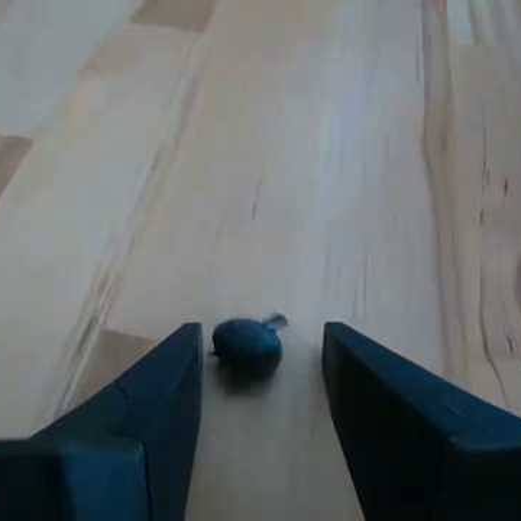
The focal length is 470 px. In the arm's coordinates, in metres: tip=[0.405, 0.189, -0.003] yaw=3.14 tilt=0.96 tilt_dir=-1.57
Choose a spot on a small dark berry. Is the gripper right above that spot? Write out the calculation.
Small dark berry: at (248, 345)
Going straight down, the gripper lands at: (270, 341)
Gap right in the picture: about -0.005 m
Gap up in the picture: about -0.004 m
Picture right, in the arm's axes = (cos(yaw), sin(yaw)) = (cos(3.14), sin(3.14)) = (-1.000, 0.002)
Picture up, in the arm's axes = (-sin(yaw), cos(yaw)) = (-0.002, -1.000)
Move = gap right * picture right + gap up * picture up = -0.005 * (-1.000, 0.002) + (-0.004) * (-0.002, -1.000) = (0.005, 0.004) m
New position = tip + move = (0.405, 0.189) + (0.005, 0.004) = (0.410, 0.193) m
Distance to move = sqrt(0.005^2 + 0.004^2) = 0.006 m
Lined up (within 0.02 m)? 0.006 < 0.02, so yes
